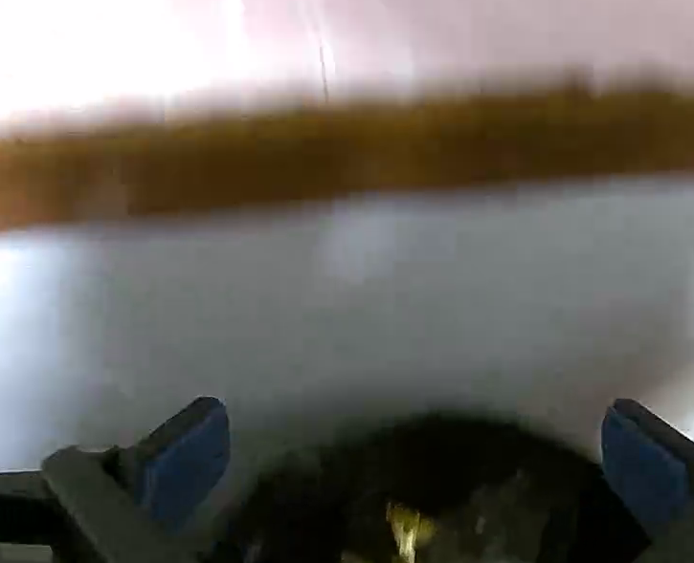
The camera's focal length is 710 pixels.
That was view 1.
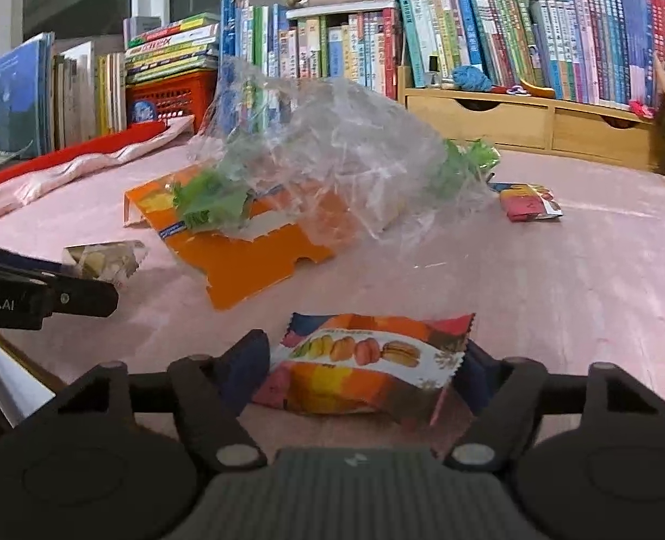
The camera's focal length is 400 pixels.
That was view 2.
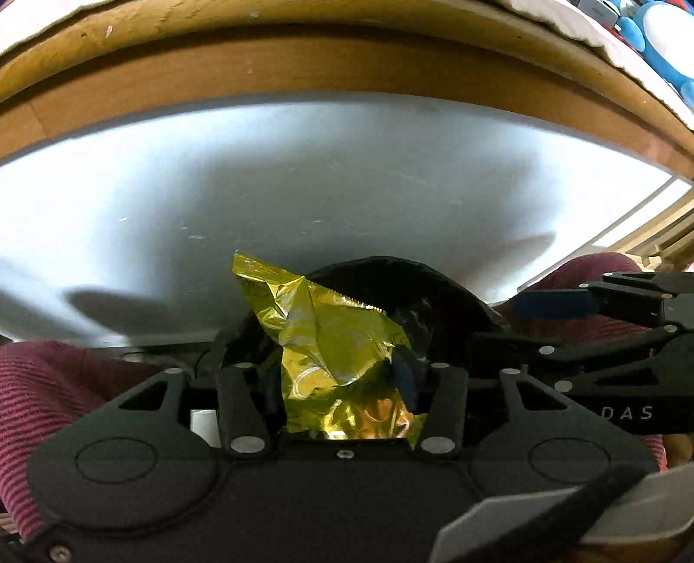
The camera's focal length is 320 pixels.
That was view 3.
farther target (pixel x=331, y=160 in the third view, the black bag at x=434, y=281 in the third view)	the black bag at x=434, y=281 in the third view
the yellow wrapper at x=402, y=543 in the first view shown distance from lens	0.456 metres
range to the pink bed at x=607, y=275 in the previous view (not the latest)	0.215 metres
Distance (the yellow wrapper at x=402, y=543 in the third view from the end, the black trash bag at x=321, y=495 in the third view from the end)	0.081 metres
